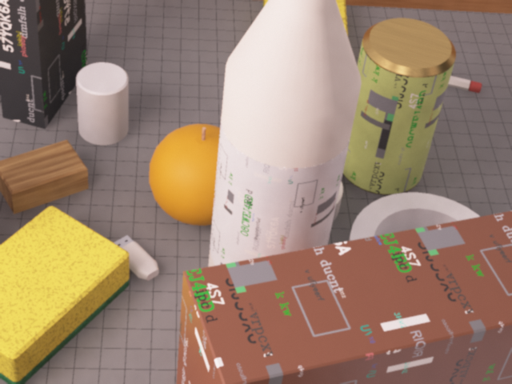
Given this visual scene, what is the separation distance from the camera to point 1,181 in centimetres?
71.8

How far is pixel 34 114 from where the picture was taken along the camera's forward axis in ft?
2.544

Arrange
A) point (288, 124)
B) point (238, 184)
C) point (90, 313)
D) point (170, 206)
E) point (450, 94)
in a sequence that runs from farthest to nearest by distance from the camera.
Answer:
point (450, 94) → point (170, 206) → point (90, 313) → point (238, 184) → point (288, 124)

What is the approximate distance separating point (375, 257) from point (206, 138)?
278 mm

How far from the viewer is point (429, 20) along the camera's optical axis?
93.8 centimetres

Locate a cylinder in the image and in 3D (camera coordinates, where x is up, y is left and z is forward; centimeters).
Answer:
(102, 103), at (6.6, 11.4, 74.6)

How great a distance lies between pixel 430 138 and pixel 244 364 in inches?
15.23

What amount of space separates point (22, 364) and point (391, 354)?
282 mm

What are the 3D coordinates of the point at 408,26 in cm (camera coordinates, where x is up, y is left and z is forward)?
(11.7, -10.8, 71.4)

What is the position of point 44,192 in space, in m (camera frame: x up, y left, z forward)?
(0.000, 0.151, 0.718)

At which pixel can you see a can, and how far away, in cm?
(398,104), 69.9 cm

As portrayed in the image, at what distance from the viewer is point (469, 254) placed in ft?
1.451

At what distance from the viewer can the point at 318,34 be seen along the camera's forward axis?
0.518 m

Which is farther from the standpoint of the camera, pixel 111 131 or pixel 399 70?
pixel 111 131

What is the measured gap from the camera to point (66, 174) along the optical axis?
720 mm

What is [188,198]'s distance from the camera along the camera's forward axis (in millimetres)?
684

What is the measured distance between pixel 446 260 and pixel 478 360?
0.045 meters

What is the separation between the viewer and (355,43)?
90.1cm

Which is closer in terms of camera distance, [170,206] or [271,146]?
[271,146]
